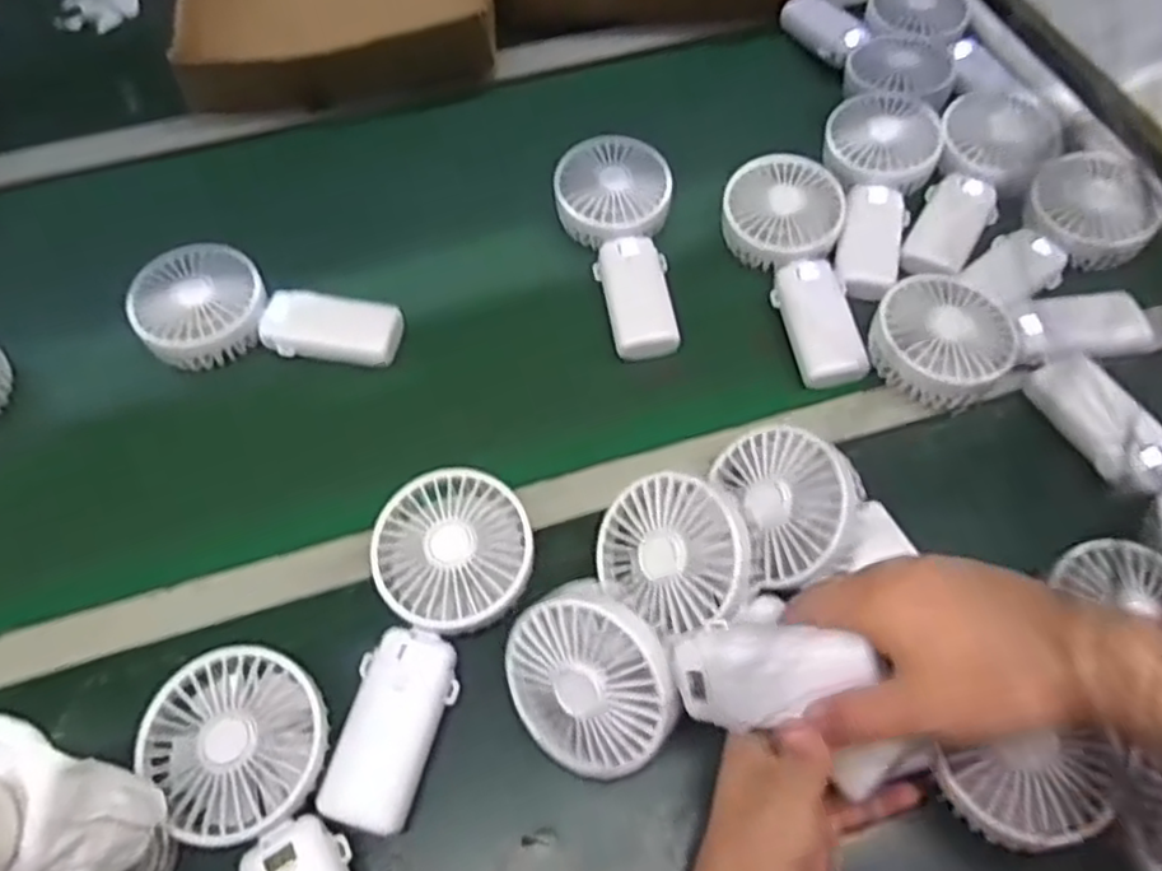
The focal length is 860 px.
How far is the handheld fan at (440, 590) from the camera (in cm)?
47.5
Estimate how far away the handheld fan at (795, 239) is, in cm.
63.2
